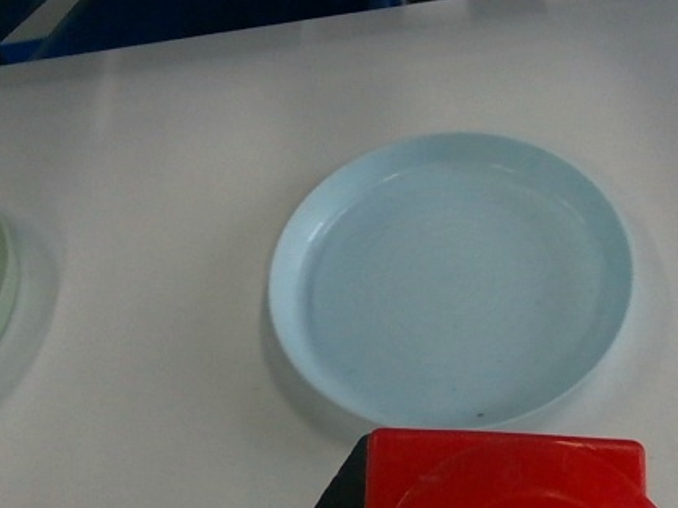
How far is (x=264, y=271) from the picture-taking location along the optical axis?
371 millimetres

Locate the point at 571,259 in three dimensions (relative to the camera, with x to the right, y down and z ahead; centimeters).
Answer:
(12.2, 0.3, 32.8)

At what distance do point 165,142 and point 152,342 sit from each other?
157mm

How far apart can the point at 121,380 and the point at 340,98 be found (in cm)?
22.9

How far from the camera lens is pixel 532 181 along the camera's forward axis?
1.193ft

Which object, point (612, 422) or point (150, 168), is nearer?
point (612, 422)

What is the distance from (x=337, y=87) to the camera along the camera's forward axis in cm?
45.6

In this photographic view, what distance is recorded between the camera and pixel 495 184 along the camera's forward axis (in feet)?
1.216

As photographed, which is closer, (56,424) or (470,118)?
(56,424)

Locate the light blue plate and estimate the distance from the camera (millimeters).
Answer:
[301,259], 359 millimeters

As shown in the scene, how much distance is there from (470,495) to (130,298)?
33.9 centimetres

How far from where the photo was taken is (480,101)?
0.421 metres

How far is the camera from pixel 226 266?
1.241ft

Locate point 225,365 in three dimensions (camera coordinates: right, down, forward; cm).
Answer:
(-5.7, 5.8, 33.8)

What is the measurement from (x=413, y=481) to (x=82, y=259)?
371 millimetres

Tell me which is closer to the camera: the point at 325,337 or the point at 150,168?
the point at 325,337

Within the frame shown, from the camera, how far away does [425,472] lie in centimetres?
6.9

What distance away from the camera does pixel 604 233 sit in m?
0.330
